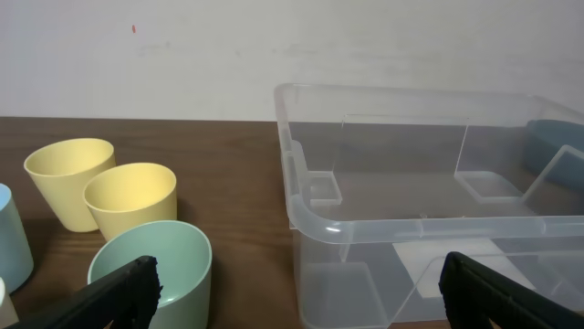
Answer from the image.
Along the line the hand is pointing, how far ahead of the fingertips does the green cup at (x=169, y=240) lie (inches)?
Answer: about 4.8in
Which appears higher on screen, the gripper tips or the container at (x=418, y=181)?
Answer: the container at (x=418, y=181)
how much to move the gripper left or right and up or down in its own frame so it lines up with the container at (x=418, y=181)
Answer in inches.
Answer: 7.3in right; 5.7in down
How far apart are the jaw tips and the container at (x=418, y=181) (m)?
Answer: about 0.394m
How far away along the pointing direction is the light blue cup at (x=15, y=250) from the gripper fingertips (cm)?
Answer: about 11.7cm
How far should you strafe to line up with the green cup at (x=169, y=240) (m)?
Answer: 0.103m left
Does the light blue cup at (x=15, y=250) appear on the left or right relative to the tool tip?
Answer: left
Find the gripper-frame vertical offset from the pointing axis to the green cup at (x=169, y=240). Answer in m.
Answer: 0.092m down
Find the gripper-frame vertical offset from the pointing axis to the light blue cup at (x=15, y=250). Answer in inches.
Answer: 3.9in down
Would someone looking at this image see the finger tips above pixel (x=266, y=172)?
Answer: no
